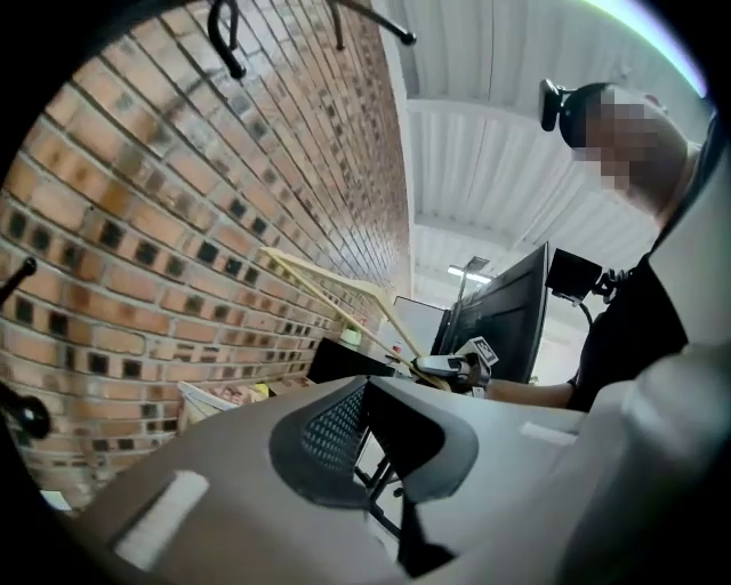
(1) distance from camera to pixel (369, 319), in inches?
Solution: 63.6 inches.
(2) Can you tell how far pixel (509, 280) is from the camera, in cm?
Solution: 62.5 centimeters.
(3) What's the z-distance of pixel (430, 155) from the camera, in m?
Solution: 1.416 meters.
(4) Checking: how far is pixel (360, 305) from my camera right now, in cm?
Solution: 127.7 centimeters.
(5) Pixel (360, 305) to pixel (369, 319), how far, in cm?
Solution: 38.2 centimeters.
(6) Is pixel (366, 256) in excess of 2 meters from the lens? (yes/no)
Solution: No.
